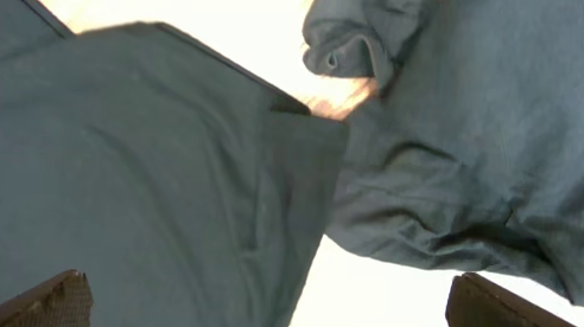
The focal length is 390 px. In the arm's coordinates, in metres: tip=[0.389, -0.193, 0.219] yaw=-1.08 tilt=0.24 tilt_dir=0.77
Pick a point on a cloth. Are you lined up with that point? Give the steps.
Cloth: at (489, 174)
Where the gripper would land: (288, 141)
Gap right in the image ≈ 0.149 m
Gap up in the image ≈ -0.018 m
Image right, in the arm's axes = (cos(yaw), sin(yaw)) = (cos(-1.08), sin(-1.08)) = (0.471, -0.882)
Image up, in the arm's axes = (-sin(yaw), cos(yaw)) = (0.882, 0.471)
Move = gap right × image right + gap up × image up = 0.149 × (0.471, -0.882) + (-0.018) × (0.882, 0.471) = (0.054, -0.140) m
Target = tip + move = (0.389, -0.193) + (0.054, -0.140) = (0.443, -0.333) m
Distance to move = √(0.054² + (-0.140)²) = 0.150 m
Lined up (within 0.02 m)? 0.150 ≥ 0.02, so no
